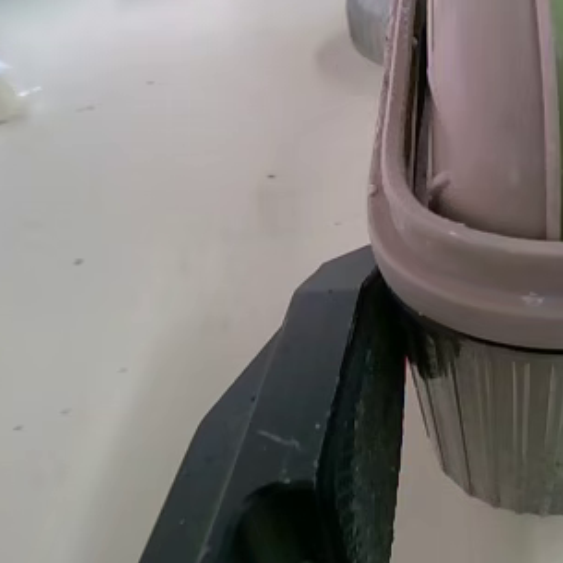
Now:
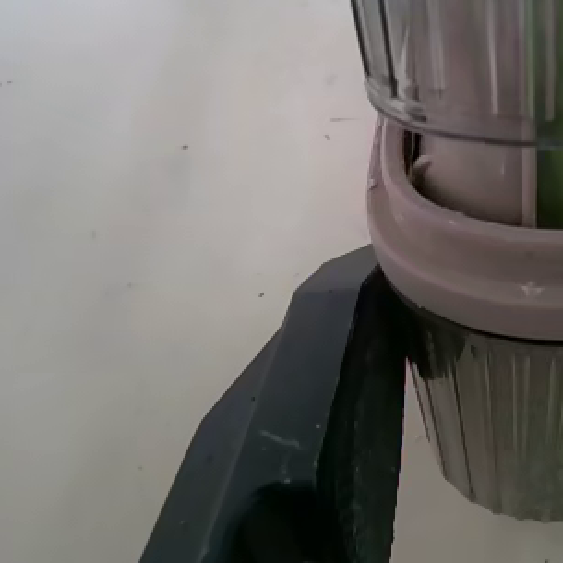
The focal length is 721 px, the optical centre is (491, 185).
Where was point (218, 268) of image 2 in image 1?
hidden
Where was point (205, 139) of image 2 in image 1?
[291, 169]
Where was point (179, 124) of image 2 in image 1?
[263, 153]
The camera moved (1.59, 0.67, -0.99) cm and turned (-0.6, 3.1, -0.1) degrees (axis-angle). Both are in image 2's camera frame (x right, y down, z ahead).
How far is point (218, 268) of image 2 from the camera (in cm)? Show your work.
In image 1: hidden, so can't triangulate
Estimated depth ≈ 16.7 cm
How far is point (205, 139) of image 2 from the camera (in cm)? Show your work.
In image 1: (291, 169)
Lens distortion: small
Corrected for the turn = (291, 169) rotated by (0.6, -3.1, 0.1) degrees = (248, 161)
Disparity in x = 248 - 205 = 43 px
Pixels from centre = 248 - 491 = -243 px
Depth = (focal length × move right - pixels from centre × move ahead) / disparity = (721 × 1.59 - (-243) × (-0.99)) / 43 = (1146.39 - 240.57) / 43 = 905.82 / 43 = 21.1 cm
